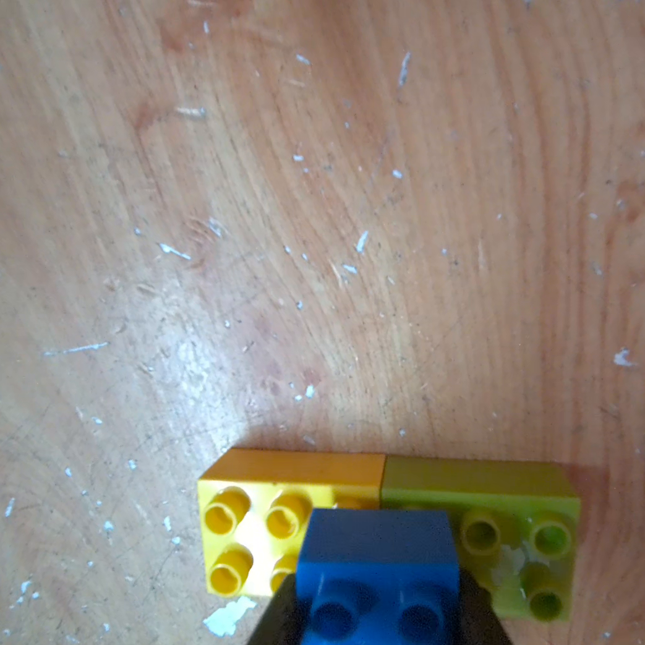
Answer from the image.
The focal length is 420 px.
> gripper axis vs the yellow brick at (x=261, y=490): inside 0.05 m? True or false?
true
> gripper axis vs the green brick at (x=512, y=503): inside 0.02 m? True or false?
false
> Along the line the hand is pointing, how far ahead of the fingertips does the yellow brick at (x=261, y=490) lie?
The along-axis distance from the fingertips to the yellow brick at (x=261, y=490) works out to 21 mm.
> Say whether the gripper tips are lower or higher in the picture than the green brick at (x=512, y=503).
The gripper tips are lower in the picture.
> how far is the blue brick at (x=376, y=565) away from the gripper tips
The distance separating the blue brick at (x=376, y=565) from the fingertips is 24 mm.
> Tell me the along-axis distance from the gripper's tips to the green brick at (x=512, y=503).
Depth-wise, along the approach, the green brick at (x=512, y=503) lies in front of the fingers by 17 mm.
